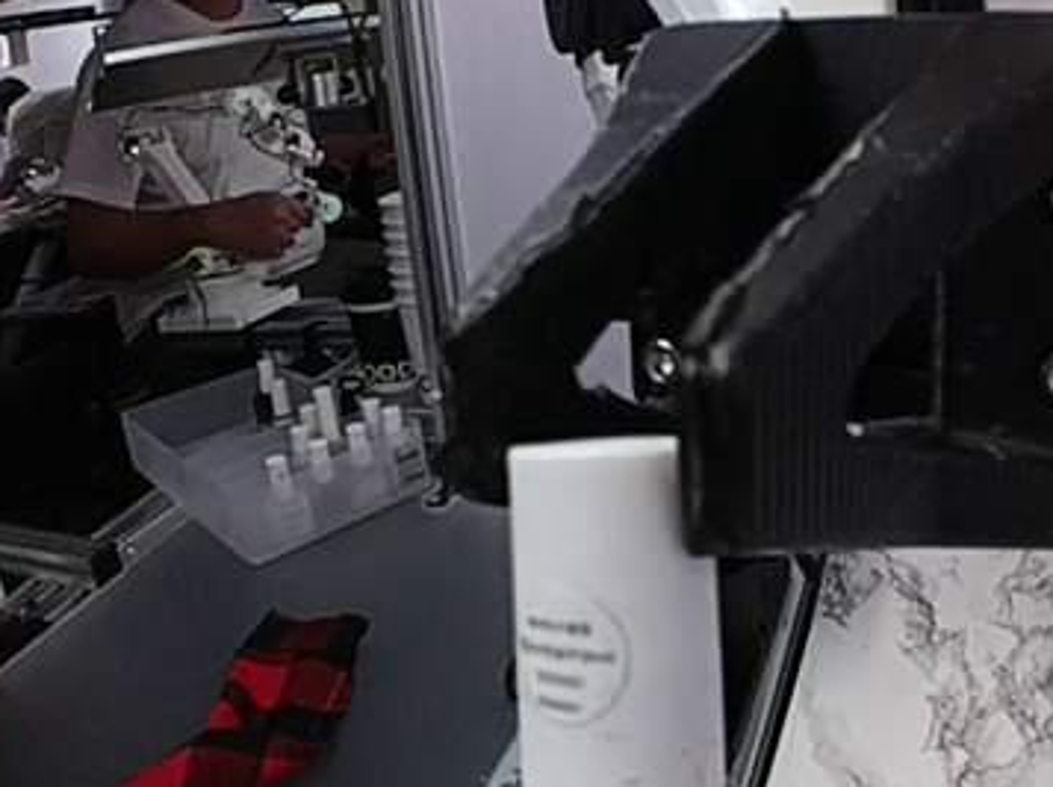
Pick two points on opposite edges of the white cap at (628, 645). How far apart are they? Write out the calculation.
Real size ≈ 1.5 cm
Opposite edges: (514, 649), (717, 642)
Apparent size = sqrt((717 - 514)^2 + (649 - 642)^2) = 203 px
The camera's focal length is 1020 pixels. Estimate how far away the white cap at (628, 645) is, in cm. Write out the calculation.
Depth = focal length * real size / apparent size = 1020 * 1.5 / 203 = 7.5 cm
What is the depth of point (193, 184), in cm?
123.7
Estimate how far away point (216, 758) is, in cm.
46.4
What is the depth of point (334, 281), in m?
1.366
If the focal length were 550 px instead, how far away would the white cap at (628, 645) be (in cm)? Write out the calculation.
Depth = focal length * real size / apparent size = 550 * 1.5 / 203 = 4.1 cm
